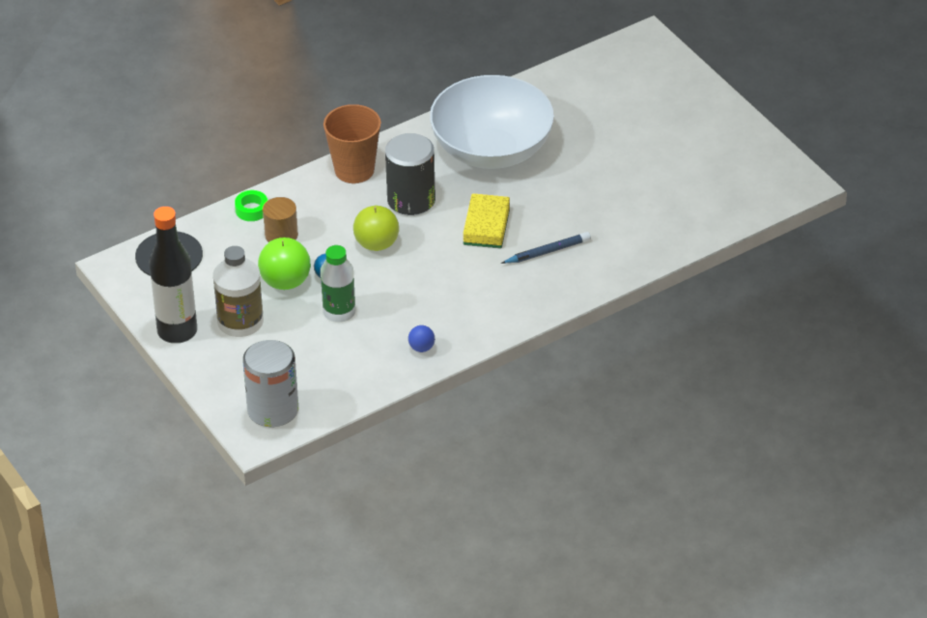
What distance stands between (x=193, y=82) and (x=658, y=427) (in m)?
1.27

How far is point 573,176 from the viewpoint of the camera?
4.78 metres

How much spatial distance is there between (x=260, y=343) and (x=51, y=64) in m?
1.86

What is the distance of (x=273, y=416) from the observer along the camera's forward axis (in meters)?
4.39

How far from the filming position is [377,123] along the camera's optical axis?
474.4cm

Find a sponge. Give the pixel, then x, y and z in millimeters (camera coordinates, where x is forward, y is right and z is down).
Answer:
[486,220], at (4673, 34, -133)

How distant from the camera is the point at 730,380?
5.43 m

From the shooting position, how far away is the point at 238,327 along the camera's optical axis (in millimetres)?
4526

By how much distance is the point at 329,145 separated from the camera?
15.532 ft

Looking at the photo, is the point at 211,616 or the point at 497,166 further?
the point at 211,616

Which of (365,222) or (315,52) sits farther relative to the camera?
(315,52)

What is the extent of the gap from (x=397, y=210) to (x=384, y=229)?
3.89 inches

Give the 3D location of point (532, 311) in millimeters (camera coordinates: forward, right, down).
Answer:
(4570, 102, 4)

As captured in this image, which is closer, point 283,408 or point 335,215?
point 283,408

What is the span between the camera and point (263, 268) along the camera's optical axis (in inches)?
180.03

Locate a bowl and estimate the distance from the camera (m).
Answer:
[491,121], 4.865 m

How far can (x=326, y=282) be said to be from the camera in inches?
177.51

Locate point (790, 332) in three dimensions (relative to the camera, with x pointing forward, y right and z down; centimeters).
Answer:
(551.7, 58.3, 4.2)

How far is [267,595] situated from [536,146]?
35.92 inches
